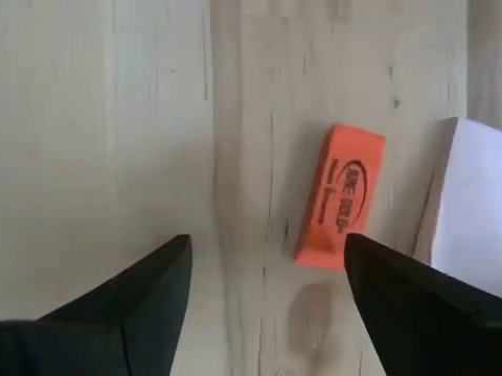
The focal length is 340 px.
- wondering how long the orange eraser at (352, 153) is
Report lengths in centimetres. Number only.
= 4.5
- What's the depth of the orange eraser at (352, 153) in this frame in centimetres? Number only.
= 10.6
